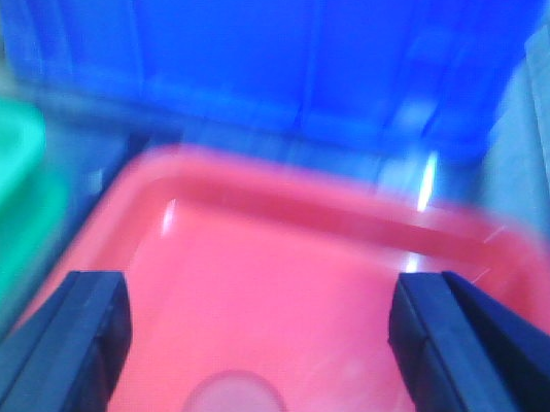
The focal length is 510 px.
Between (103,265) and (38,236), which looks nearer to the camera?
(103,265)

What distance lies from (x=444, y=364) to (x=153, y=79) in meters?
0.372

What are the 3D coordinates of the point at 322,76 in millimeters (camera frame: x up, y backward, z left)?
(95, -370, -35)

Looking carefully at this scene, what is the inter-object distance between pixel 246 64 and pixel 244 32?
0.085 feet

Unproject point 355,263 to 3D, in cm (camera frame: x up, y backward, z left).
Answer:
(-3.7, -33.7, -5.3)

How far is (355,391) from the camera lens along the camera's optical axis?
0.283m

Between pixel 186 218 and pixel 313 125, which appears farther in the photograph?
pixel 313 125

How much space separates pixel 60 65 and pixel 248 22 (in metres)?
0.178

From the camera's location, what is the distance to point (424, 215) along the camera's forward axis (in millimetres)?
322

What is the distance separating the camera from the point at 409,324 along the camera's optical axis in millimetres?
102

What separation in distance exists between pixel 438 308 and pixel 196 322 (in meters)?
0.226

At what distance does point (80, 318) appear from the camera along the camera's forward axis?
95mm

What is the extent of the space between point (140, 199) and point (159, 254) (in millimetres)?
39

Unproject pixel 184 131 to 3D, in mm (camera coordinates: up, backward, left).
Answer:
(64, -431, 77)

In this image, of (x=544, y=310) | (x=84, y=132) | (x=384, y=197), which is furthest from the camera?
(x=84, y=132)

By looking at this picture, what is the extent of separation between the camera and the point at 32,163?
33.4 cm

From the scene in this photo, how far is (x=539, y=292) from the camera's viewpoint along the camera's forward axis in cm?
29.0

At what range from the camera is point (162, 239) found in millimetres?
345

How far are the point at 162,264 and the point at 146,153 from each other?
0.114 m

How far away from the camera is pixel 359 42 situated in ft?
1.128

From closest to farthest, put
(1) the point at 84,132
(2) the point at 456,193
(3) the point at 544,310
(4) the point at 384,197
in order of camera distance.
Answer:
1. (3) the point at 544,310
2. (4) the point at 384,197
3. (2) the point at 456,193
4. (1) the point at 84,132

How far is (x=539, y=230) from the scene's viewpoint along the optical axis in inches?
13.77

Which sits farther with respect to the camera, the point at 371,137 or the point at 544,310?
the point at 371,137
